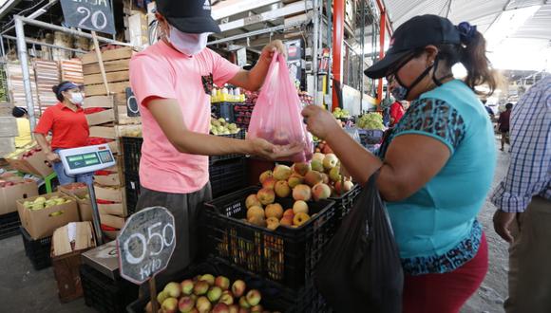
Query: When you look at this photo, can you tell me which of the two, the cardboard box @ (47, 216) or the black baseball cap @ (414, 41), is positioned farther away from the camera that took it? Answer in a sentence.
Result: It would be the cardboard box.
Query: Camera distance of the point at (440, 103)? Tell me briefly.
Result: About 3.0 feet from the camera.
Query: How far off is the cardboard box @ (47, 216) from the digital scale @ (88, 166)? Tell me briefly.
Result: Somewhere around 2.8 feet.
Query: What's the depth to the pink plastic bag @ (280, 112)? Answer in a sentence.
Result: I'd estimate 4.5 feet.
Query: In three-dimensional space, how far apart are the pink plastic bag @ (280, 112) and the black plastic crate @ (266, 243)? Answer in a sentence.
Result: It's about 1.7 feet.
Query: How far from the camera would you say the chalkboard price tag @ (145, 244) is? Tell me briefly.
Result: Close to 3.2 feet.
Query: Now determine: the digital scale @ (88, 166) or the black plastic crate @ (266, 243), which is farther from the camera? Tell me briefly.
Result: Looks like the digital scale.
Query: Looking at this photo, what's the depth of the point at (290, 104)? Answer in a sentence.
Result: The point at (290, 104) sits about 4.5 feet away.
